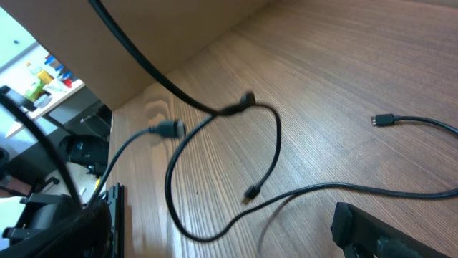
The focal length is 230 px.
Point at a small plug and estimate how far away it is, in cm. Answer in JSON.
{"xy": [252, 193], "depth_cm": 36.8}
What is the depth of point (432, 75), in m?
0.35
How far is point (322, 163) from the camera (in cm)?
34.6
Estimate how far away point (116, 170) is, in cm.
59.0
